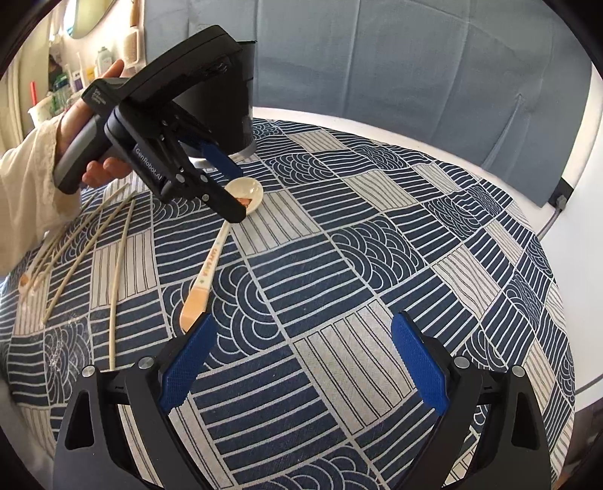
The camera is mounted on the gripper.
The depth at the point at (281,342) is 142 millimeters.
Straight-line distance, the point at (402,373) to the point at (202,434): 134 millimeters.
The picture puts the point at (202,434) at a depth of 95 millimeters.
The point at (129,338) appears at a camera distance of 125 millimeters.
The point at (275,56) sits 357 millimeters from the camera.
distance from the point at (275,56) to the point at (233,210) is roughly 416 millimeters
